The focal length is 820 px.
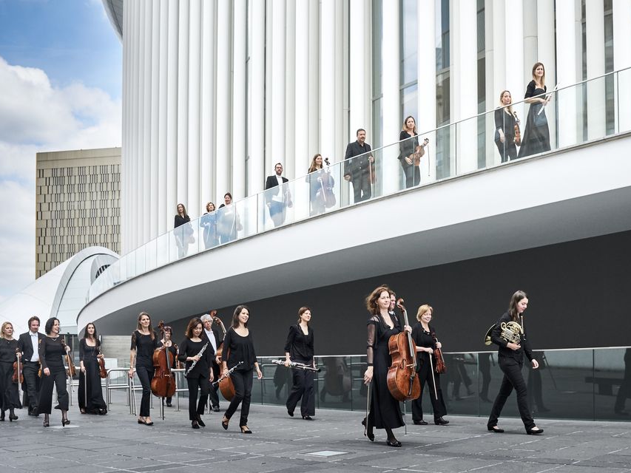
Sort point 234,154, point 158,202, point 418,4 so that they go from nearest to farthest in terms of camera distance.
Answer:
1. point 418,4
2. point 234,154
3. point 158,202

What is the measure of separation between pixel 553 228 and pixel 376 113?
9538mm

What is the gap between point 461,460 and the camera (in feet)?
25.1

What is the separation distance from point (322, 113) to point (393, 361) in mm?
14920

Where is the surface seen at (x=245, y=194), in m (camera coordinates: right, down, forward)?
(-2.44, -1.49, 28.72)

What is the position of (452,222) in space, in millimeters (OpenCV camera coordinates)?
(2327, -245, 13832)

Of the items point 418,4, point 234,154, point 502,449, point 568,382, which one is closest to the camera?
point 502,449

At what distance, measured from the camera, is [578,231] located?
1377 centimetres

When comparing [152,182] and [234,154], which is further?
[152,182]

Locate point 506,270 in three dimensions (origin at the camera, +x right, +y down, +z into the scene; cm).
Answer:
(391, 69, 1666)

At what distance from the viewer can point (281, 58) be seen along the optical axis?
25119 mm

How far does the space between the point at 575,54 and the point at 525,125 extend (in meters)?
4.55

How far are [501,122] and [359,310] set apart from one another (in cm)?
817

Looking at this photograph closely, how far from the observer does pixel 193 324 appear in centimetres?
1269

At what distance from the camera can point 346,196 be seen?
52.4 ft

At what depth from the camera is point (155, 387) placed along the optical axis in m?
12.6

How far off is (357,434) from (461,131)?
19.3 ft

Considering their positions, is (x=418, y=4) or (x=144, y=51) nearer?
(x=418, y=4)

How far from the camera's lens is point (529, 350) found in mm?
9756

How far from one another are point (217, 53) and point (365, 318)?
13.9m

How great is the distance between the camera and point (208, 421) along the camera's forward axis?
13.3 metres

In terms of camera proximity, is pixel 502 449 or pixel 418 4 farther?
pixel 418 4

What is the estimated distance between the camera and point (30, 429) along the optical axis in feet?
41.1
